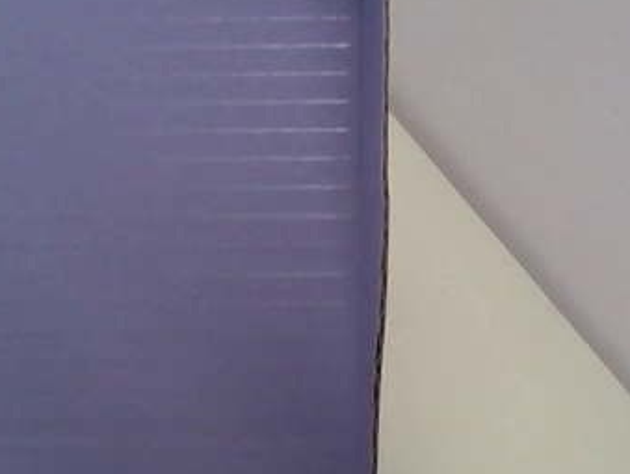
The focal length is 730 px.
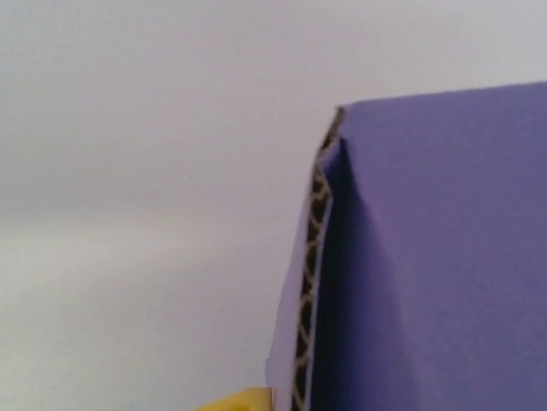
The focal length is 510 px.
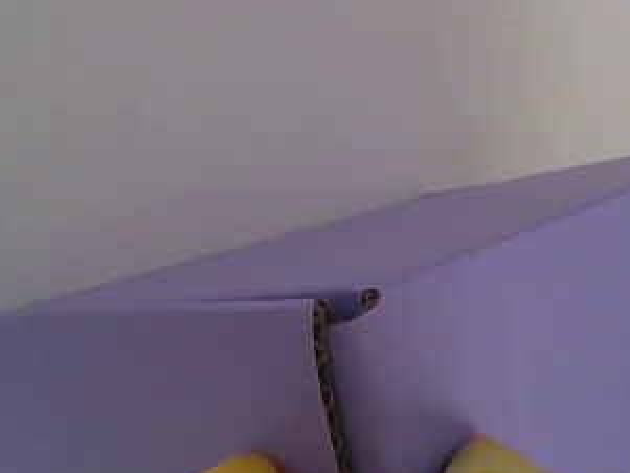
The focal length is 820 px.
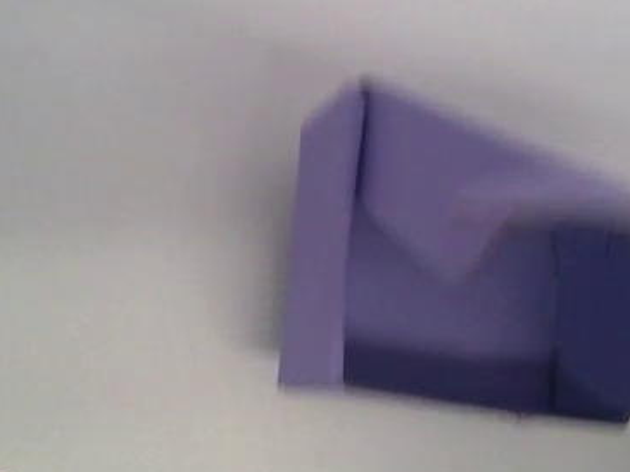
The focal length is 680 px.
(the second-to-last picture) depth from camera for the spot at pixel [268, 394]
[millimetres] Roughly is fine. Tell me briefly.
Roughly 89 millimeters from the viewpoint.
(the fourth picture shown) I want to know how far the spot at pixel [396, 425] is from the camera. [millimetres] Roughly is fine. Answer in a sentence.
That's 275 millimeters.
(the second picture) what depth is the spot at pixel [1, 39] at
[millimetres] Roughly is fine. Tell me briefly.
Around 234 millimeters.
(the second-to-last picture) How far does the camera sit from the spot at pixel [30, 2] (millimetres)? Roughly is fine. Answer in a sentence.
It's about 167 millimeters away.
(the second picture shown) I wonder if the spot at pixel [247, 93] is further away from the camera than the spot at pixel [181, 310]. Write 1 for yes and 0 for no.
1
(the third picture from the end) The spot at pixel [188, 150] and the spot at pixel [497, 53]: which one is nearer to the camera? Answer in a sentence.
That's the spot at pixel [188, 150].
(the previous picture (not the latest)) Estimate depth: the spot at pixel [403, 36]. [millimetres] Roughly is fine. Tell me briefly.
250 millimeters.
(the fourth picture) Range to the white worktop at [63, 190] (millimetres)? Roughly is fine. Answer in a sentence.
It's about 249 millimeters away.
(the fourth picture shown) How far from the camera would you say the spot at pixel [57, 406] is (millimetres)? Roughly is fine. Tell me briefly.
Maybe 232 millimeters.
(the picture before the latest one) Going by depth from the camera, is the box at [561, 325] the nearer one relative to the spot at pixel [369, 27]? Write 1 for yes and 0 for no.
1
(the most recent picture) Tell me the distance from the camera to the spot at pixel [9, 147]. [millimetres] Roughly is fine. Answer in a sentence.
The camera is 245 millimeters from the spot at pixel [9, 147].
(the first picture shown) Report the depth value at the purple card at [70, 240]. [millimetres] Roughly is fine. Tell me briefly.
Depth: 141 millimeters.
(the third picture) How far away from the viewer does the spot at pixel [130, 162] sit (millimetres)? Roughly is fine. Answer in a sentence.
I'd say 181 millimeters.
